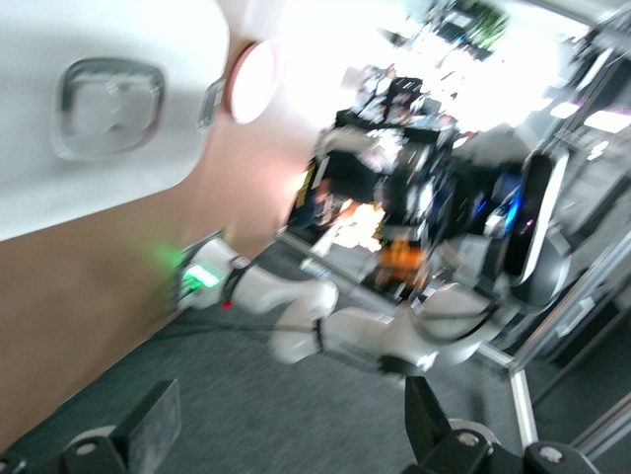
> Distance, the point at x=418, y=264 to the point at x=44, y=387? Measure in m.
0.755 m
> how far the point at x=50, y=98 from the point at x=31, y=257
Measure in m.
0.356 m
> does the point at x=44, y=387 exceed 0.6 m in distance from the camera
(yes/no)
yes
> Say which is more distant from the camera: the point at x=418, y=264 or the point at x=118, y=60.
the point at x=418, y=264
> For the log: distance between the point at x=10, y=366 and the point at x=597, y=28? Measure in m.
1.709 m
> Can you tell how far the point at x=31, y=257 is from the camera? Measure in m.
0.561 m
